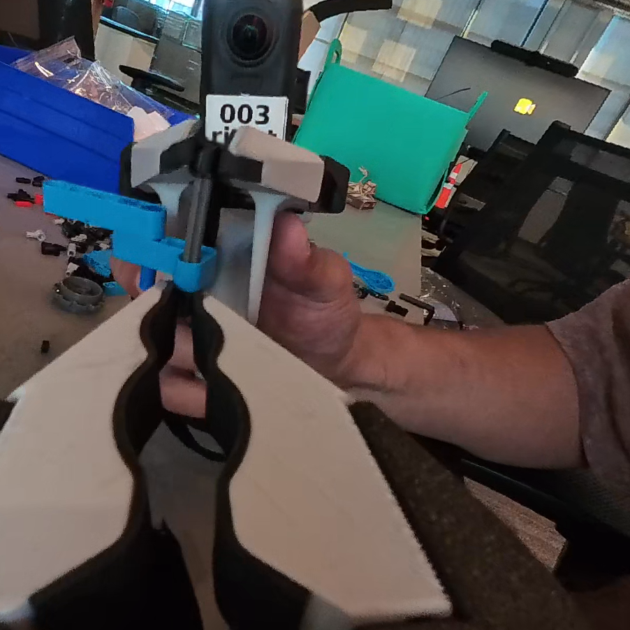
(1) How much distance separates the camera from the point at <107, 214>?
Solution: About 12.8 cm.
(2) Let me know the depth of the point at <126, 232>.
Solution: About 12.9 cm.
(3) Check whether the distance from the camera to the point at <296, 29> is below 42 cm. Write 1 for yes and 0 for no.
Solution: 1
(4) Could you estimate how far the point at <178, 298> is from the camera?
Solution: About 13.0 cm.
